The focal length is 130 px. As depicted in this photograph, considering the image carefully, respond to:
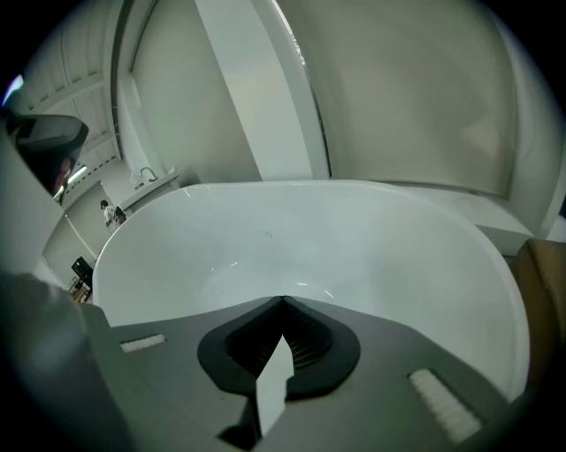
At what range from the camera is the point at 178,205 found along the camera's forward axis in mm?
705

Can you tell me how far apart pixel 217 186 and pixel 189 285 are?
1.968 feet

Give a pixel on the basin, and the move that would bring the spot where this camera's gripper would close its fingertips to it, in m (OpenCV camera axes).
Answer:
(309, 229), offset (0.096, -0.044, 0.329)

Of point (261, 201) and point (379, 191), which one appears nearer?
point (379, 191)

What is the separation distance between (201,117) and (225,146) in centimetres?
27.3

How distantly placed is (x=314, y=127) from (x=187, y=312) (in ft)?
3.397

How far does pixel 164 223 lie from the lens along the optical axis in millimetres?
672

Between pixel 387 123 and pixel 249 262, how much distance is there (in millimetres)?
854

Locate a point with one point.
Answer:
(283, 301)

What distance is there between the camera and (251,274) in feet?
2.189

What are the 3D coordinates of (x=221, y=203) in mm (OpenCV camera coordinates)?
(-310, -120, 631)

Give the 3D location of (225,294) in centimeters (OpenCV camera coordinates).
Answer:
(-30.0, 35.4, 62.9)

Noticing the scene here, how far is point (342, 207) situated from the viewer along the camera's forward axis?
1.108 feet

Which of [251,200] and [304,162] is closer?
[304,162]

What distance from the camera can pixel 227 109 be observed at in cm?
50.9

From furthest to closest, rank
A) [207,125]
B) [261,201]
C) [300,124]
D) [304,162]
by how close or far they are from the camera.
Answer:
1. [207,125]
2. [261,201]
3. [304,162]
4. [300,124]

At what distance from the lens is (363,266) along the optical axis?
36.2cm

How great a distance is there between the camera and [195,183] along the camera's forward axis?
108.2cm

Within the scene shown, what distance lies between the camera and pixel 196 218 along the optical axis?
2.360ft
